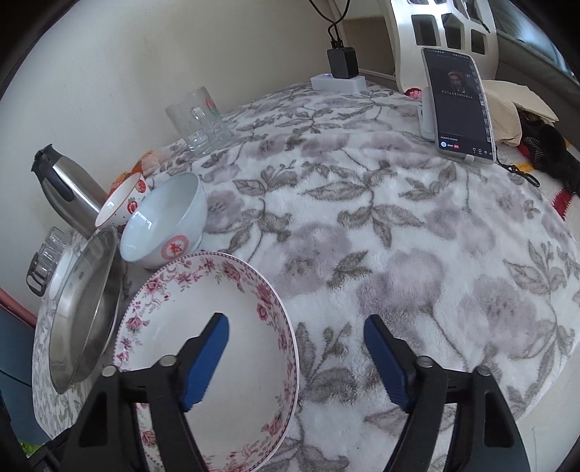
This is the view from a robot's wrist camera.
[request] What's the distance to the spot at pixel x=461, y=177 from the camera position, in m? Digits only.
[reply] 0.163
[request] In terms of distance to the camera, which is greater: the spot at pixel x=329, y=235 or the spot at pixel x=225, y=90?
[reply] spot at pixel x=225, y=90
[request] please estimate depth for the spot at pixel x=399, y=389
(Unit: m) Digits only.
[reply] 0.062
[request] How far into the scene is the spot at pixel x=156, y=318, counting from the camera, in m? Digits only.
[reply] 0.176
